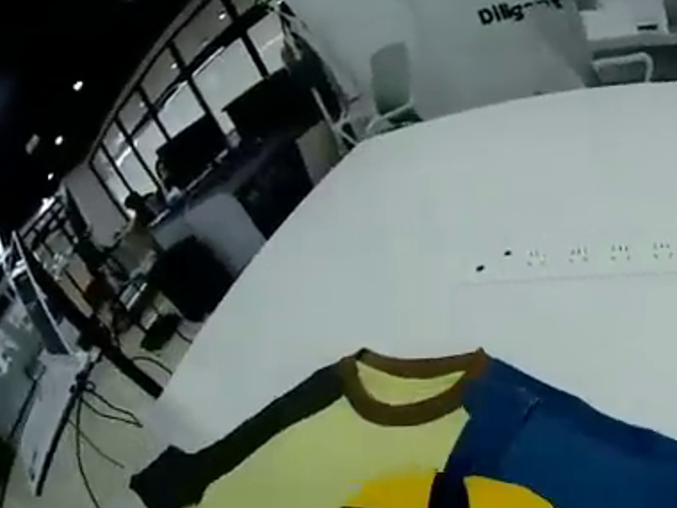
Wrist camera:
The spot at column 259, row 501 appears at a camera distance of 1 ft.
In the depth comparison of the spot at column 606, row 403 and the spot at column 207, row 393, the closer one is the spot at column 606, row 403.
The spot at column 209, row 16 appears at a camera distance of 10 ft.
